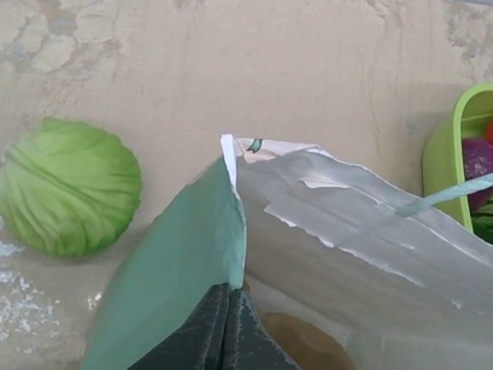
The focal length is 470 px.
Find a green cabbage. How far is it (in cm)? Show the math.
Location: (68, 186)
Opposite edges: (3, 161), (133, 216)
Apparent size = sqrt((133 - 3)^2 + (216 - 161)^2) = 141 px
Actual size: about 9.2 cm
Distance from the camera = focal length * actual size / apparent size = 470 * 9.2 / 141 = 30.7 cm
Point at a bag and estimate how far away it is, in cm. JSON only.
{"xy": [434, 316], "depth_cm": 27.6}
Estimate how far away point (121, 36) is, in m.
0.43
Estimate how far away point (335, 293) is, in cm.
32.6
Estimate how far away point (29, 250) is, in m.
0.37
